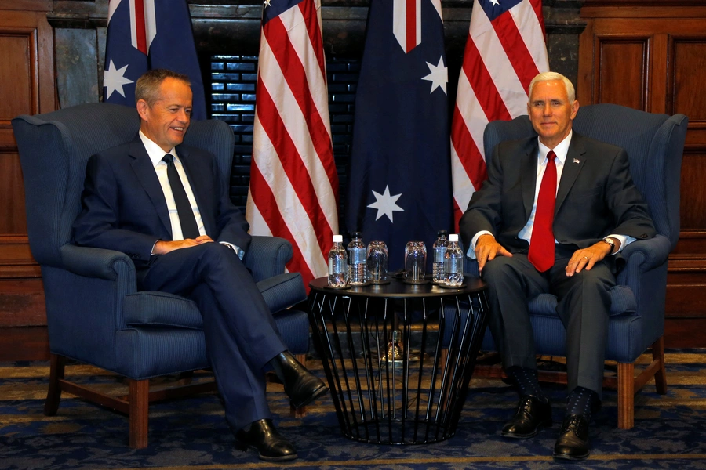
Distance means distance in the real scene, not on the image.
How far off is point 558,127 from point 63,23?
2716mm

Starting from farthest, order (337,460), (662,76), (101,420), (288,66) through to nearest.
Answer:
(662,76), (288,66), (101,420), (337,460)

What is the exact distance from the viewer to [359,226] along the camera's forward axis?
389 centimetres

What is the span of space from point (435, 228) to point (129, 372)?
6.06 ft

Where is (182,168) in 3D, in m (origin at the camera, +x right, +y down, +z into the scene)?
(-0.66, -0.26, 3.06)

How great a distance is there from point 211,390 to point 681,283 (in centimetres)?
299

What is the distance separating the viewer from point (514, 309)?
107 inches

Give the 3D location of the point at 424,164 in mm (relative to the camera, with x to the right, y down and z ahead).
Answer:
(351, -348, 3891)

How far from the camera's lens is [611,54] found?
4504mm

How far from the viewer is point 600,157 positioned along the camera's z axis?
121 inches

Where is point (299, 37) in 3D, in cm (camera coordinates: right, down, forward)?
(-26, -96, 383)

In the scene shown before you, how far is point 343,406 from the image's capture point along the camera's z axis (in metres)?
2.60

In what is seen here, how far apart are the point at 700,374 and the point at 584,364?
50.3 inches

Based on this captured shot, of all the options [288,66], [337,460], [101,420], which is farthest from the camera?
[288,66]

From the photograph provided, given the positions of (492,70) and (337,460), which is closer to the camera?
(337,460)

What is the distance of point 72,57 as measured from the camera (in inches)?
169

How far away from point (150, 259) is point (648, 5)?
3.25 m

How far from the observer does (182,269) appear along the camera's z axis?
260 centimetres

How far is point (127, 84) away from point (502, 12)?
6.05ft

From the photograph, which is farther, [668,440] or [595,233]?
[595,233]

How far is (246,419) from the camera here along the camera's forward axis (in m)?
2.45

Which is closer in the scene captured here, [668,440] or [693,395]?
[668,440]

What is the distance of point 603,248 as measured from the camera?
9.11 ft
